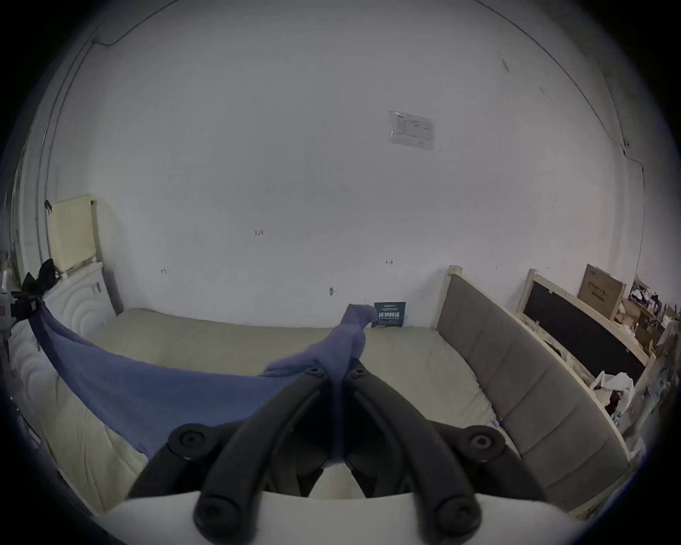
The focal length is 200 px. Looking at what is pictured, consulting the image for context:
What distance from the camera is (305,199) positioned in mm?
816

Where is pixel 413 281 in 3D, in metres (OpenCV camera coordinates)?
(0.373, 0.042, 0.986)

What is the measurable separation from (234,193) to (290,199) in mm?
264

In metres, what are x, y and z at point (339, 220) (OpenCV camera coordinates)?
(-0.003, -0.227, 0.859)

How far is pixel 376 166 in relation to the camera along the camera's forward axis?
2.577 feet

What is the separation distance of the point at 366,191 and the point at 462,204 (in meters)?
0.502

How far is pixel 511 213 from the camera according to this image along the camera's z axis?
2.895ft

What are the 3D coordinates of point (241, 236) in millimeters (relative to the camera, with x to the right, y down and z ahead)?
(-457, -166, 848)

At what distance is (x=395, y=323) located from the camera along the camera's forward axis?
41.53 inches

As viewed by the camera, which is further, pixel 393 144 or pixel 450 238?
pixel 450 238

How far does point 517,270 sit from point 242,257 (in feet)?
5.502

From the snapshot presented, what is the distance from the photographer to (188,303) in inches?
36.92

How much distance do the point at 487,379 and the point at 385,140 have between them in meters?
1.043

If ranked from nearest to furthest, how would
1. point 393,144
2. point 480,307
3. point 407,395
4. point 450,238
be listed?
1. point 407,395
2. point 480,307
3. point 393,144
4. point 450,238

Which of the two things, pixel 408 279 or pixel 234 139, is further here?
pixel 408 279

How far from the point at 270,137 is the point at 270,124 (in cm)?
6.3

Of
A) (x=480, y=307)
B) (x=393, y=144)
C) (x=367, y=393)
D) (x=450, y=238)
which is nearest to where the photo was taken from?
(x=367, y=393)

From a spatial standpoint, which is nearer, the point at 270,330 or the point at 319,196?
the point at 319,196

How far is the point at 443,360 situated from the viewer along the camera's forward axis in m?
0.736

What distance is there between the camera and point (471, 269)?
98.7cm

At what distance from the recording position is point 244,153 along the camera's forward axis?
71.9 centimetres

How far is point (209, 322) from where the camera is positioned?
0.938 meters

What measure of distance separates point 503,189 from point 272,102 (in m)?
1.264
